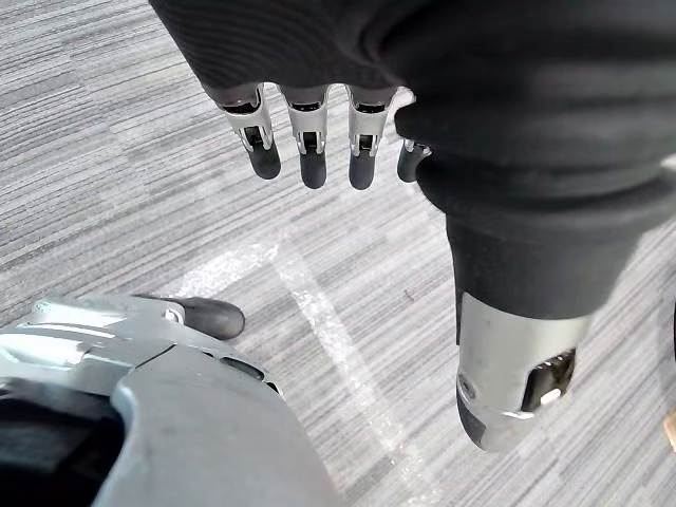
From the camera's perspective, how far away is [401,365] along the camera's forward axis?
2.063 ft

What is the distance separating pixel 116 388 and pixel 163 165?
0.497 m

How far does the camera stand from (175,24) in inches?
2.88

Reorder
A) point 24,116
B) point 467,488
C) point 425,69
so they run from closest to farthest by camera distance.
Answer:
point 425,69 → point 24,116 → point 467,488

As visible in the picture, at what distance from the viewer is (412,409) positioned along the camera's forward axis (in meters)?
0.632

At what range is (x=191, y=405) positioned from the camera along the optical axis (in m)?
0.123

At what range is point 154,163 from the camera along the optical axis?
519 mm

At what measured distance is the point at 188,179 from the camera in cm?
53.2

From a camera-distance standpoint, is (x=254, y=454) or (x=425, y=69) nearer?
(x=425, y=69)

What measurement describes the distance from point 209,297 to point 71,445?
450 millimetres

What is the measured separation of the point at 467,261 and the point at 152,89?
638 mm

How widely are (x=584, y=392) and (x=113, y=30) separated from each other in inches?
47.05

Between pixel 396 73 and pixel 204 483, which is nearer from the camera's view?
pixel 396 73

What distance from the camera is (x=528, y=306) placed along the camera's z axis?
0.068 metres

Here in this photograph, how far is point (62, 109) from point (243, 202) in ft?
0.971

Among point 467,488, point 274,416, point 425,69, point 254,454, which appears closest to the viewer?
point 425,69

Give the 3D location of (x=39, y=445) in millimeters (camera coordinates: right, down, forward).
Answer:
(-97, 58, 100)

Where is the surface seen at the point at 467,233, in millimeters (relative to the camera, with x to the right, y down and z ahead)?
(25, -6, 67)

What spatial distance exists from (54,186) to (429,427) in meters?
0.766

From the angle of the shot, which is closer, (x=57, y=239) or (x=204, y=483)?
(x=204, y=483)

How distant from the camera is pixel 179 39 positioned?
0.261 ft

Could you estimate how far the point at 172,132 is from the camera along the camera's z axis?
0.530 meters

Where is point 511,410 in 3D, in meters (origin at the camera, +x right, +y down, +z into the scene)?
(0.044, 0.040, 0.086)
